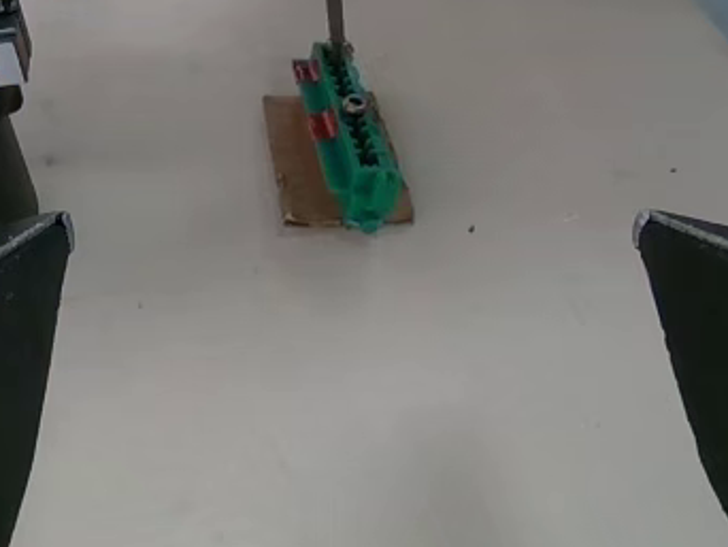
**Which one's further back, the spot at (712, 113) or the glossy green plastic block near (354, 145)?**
spot at (712, 113)

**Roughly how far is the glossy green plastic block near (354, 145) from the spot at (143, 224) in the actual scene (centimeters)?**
4.8

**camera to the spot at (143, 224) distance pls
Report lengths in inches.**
6.9

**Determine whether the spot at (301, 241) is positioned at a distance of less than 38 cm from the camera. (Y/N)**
Y

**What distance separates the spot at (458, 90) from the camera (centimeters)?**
20.1

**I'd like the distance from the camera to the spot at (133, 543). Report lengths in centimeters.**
13.5

